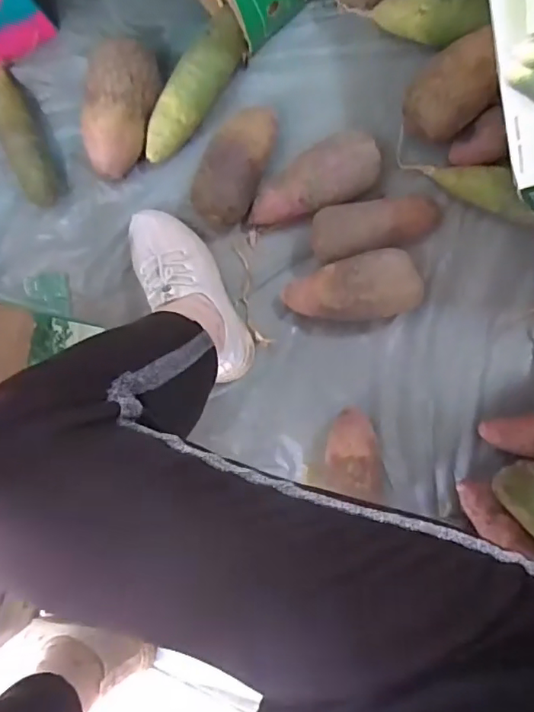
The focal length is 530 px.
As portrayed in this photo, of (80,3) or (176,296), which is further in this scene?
(80,3)

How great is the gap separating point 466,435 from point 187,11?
68.8cm

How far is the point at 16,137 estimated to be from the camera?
0.699 metres

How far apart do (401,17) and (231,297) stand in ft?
1.321

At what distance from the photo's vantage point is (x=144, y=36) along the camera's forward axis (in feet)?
2.339

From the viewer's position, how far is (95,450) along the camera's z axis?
0.997ft

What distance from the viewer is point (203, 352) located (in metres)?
0.465

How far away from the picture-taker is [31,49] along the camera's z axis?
74.3 centimetres

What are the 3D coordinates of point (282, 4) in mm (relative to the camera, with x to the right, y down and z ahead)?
(20, -428, 645)

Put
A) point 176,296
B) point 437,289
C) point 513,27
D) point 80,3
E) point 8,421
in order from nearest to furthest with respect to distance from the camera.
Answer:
point 8,421 < point 513,27 < point 176,296 < point 437,289 < point 80,3

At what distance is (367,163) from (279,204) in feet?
0.378

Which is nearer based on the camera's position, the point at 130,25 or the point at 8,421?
the point at 8,421

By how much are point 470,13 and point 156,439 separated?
2.100ft

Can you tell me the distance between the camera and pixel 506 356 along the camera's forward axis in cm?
65.5

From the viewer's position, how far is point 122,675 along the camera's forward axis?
0.640 meters

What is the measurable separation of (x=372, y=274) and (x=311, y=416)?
7.79 inches

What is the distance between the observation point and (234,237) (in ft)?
2.266

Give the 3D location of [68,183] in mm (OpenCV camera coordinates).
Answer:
(-272, -237, 725)

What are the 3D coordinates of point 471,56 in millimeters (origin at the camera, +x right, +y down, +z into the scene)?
(230, -336, 594)

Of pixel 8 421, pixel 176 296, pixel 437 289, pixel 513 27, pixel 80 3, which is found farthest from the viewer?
pixel 80 3

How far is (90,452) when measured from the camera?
0.303m

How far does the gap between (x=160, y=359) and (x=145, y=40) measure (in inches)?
21.20

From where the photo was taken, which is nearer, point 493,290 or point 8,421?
point 8,421
